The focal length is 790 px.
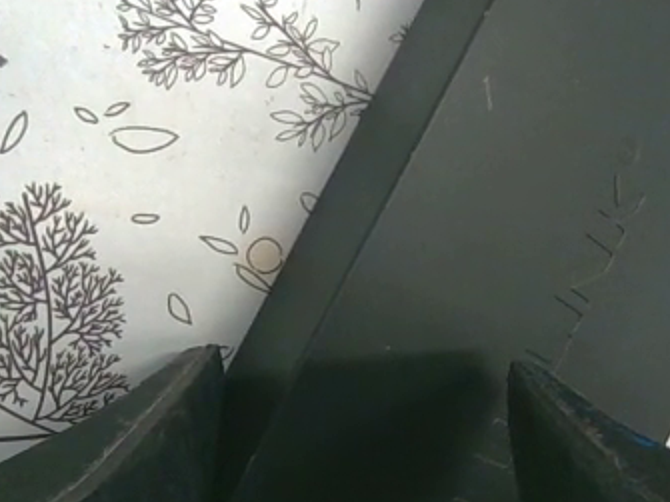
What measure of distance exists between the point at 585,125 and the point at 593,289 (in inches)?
1.35

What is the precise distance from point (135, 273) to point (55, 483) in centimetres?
6.1

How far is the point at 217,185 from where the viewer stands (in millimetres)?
147

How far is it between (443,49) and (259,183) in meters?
0.042

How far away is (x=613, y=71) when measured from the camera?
152mm

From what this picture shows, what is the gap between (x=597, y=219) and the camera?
158 millimetres

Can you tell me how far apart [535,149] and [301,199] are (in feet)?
0.151

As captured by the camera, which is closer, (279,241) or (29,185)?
(29,185)

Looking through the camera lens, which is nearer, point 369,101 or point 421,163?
point 421,163

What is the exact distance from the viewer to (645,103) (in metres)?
0.157

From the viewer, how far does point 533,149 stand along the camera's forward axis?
0.147 m

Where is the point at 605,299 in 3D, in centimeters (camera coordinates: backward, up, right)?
(-16.4, -1.0, 5.7)

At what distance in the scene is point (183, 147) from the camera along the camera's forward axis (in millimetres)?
143

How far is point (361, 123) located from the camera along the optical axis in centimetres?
15.6

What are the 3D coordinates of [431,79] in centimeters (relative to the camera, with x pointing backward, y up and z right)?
(-14.3, 3.1, 1.8)

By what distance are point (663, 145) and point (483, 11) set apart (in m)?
0.052

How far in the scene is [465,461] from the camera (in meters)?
0.155

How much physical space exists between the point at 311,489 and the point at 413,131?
0.067 m

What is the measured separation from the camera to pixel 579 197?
0.155 metres

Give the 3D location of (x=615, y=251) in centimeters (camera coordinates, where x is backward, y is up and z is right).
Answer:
(-16.2, 0.0, 5.9)
